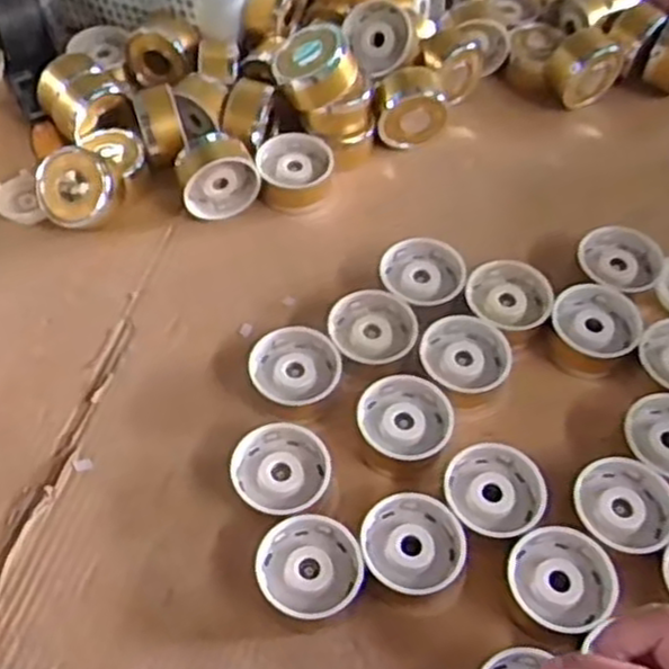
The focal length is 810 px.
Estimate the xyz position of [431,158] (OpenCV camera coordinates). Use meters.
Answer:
(0.085, -0.154, 0.721)

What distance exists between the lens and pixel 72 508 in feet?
1.823

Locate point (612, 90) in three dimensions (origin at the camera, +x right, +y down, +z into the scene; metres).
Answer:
(0.237, -0.208, 0.713)

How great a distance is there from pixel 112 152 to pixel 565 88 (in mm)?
398

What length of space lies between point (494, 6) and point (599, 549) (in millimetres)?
522

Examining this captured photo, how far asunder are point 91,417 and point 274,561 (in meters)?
0.183

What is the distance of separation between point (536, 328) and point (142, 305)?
12.22 inches

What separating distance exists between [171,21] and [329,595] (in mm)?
523

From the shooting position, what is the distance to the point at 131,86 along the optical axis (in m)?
0.778

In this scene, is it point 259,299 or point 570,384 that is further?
point 259,299

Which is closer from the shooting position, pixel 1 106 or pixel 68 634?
pixel 68 634

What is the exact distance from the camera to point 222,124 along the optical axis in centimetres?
70.0

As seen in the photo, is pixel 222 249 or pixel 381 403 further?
pixel 222 249

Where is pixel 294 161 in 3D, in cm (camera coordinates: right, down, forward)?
(-3.5, -14.9, 70.4)

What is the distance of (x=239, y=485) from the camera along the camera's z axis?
1.803 ft

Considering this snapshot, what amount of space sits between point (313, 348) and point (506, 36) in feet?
1.138

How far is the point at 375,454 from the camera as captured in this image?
22.93 inches

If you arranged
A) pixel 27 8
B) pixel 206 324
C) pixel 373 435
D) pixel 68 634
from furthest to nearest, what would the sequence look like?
pixel 27 8
pixel 206 324
pixel 373 435
pixel 68 634

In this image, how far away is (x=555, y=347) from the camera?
61.0 cm

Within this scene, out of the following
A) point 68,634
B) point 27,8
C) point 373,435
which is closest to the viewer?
point 68,634

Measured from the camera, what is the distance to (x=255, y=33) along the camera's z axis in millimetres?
749

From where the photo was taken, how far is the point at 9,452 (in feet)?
1.892

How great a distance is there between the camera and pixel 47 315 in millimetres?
641
